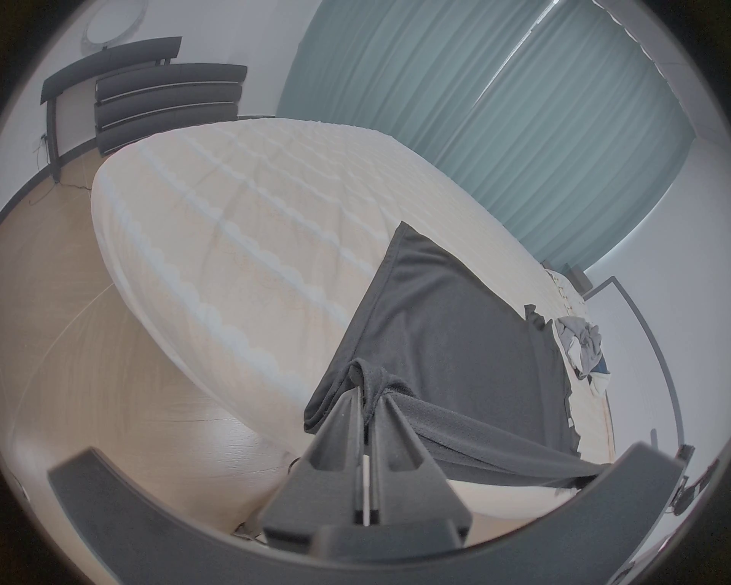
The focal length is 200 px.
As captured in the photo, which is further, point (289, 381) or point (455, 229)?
point (455, 229)

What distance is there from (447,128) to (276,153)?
1490 millimetres

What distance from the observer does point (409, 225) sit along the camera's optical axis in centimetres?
34.1

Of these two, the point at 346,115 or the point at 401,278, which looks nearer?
the point at 401,278

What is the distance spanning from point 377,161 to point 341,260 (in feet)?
1.603

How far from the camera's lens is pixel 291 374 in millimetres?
139

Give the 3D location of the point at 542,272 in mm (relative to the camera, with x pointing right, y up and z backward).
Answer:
(1192, 136, -1041)

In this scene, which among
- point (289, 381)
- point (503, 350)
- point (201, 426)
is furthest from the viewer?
point (201, 426)

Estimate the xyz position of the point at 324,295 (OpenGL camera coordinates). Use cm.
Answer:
(-3.8, -0.3, -18.9)

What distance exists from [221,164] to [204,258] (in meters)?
0.186

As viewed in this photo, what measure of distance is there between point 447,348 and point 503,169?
165.3cm

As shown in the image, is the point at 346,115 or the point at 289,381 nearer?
the point at 289,381

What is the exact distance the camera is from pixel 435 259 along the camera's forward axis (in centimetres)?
32.0

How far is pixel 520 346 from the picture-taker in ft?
0.996

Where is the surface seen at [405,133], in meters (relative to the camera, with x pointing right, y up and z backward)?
(0.324, 1.246, -1.273)

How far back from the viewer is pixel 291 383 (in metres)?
0.136

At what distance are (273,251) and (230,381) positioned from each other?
127 mm

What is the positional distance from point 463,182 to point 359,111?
1039 mm

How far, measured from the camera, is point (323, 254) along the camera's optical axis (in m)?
0.216

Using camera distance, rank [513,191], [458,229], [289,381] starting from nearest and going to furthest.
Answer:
[289,381] < [458,229] < [513,191]

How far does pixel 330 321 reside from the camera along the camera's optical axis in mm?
177

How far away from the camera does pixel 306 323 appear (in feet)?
0.543

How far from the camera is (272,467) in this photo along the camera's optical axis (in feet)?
1.178
